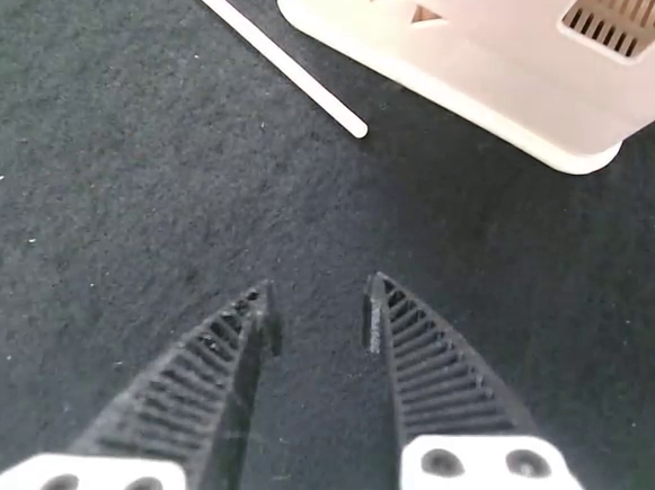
what is distance of the point at [499, 400] to the camera
(in inches)
3.8 in
The point at [192, 145] farther than the point at [127, 483] by? (in inches)
4.0 in
From this vantage point, how far off is the point at [410, 96]? (in inches)
7.5 in
